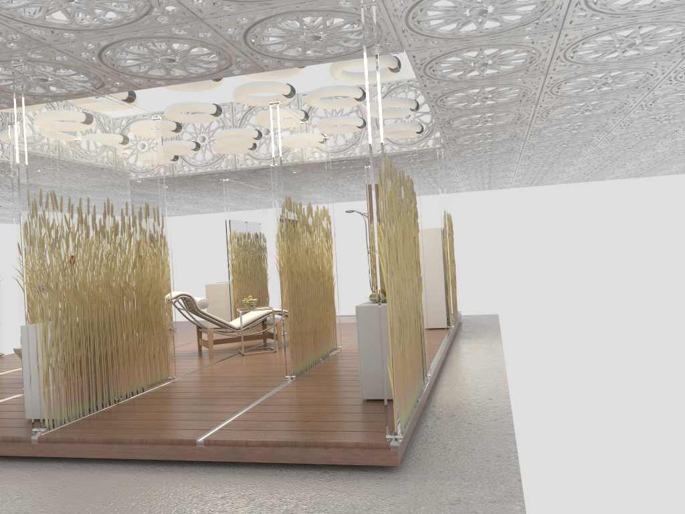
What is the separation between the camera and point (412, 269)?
4.41 m

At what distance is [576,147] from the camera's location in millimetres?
10273

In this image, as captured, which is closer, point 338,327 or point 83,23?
point 83,23

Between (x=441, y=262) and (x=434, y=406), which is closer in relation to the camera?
(x=434, y=406)

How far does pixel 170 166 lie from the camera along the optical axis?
10887 millimetres

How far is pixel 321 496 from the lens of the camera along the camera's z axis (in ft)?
10.4

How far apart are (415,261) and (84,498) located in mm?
2747

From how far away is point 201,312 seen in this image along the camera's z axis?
23.9 feet

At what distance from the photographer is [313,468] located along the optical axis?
11.8ft

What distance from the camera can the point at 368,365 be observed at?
4.52 meters

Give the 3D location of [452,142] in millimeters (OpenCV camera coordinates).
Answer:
(1700, -1762, 9163)

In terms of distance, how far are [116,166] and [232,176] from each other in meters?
6.19

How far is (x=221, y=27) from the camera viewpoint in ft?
13.9

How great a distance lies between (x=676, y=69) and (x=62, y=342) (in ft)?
20.2

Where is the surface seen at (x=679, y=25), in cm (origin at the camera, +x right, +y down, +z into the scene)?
(270, -185, 475)

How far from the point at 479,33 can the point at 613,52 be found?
58.6 inches

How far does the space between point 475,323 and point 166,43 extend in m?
7.53

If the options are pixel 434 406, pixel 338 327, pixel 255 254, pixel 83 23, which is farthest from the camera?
pixel 255 254

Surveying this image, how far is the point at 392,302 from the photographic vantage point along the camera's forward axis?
136 inches

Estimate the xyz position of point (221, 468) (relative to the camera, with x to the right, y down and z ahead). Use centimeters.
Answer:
(-75, 132, 370)

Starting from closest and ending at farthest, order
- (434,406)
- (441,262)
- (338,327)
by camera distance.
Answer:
(434,406), (338,327), (441,262)

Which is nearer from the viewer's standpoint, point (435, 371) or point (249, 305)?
point (435, 371)

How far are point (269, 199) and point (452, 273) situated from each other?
301 inches
